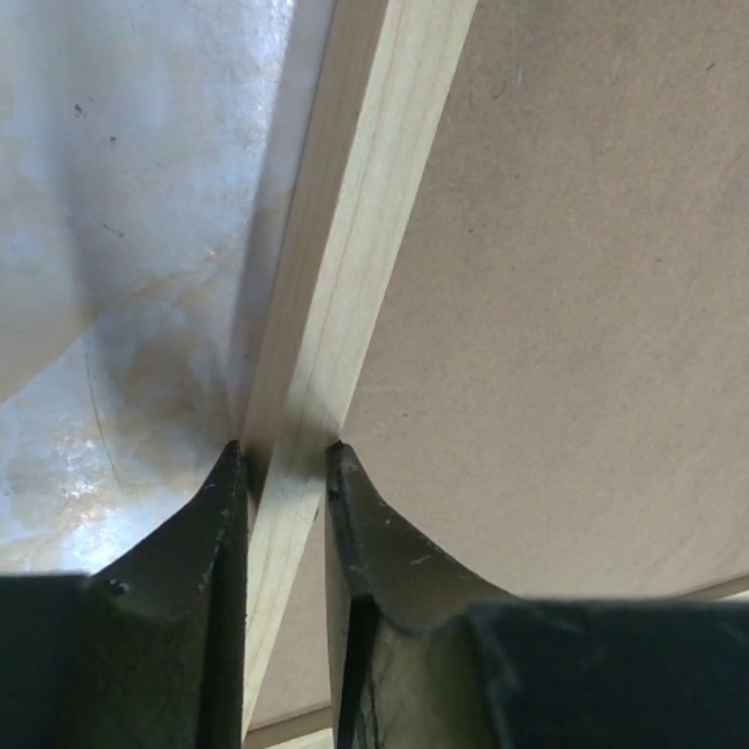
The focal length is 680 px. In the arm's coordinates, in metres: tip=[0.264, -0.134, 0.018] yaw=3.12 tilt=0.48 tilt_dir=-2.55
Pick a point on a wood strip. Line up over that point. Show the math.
Wood strip: pixel (397, 38)
Where the gripper would land: (290, 462)
Gap right in the image: about 0.014 m
Gap up in the image: about 0.085 m
Image right, in the arm's axes = (cos(yaw), sin(yaw)) = (cos(3.12), sin(3.12)) = (-1.000, 0.022)
Image up, in the arm's axes = (-sin(yaw), cos(yaw)) = (-0.022, -1.000)
Move = gap right * image right + gap up * image up = 0.014 * (-1.000, 0.022) + 0.085 * (-0.022, -1.000) = (-0.016, -0.085) m
Goal = tip + move = (0.264, -0.134) + (-0.016, -0.085) = (0.248, -0.219) m
Length of the move = sqrt((-0.016)^2 + (-0.085)^2) = 0.086 m
Lined up before moving (within 0.02 m)? 0.086 >= 0.02, so no
